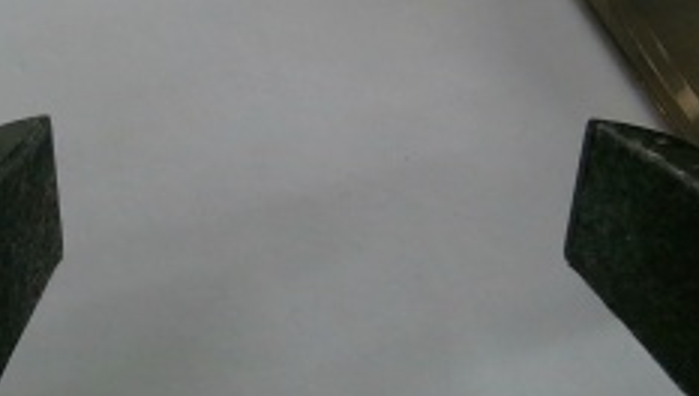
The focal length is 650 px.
Is it the point at (508,169) or the point at (13,382) that's farther from the camera?
(a) the point at (13,382) (b) the point at (508,169)
Answer: b
What's the camera's distance to the point at (445,253)?
(a) 4.3 centimetres (b) 8.2 centimetres (c) 15.7 centimetres
Answer: c
Tell me the distance from the viewpoint to the point at (259,91).
(a) 16.6 centimetres (b) 27.8 centimetres (c) 46.6 centimetres
Answer: a
Compared with the point at (571,40), is the point at (373,232) closer to the camera?
(a) Yes (b) No
Answer: a
how far is it the point at (508,169) to the point at (259,91)
(a) 13.1 centimetres (b) 6.5 centimetres (c) 26.3 centimetres
Answer: b
